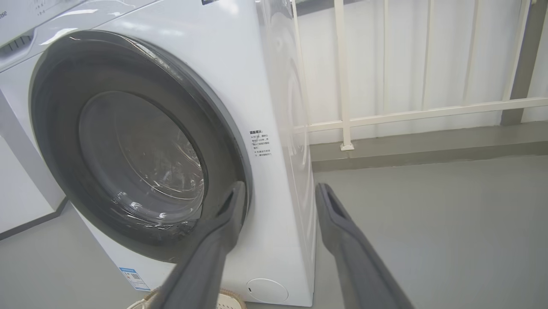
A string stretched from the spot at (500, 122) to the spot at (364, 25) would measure 0.917 meters.
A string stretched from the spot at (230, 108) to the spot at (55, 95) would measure 0.337 meters.
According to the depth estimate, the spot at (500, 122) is 1.093 meters from the camera.
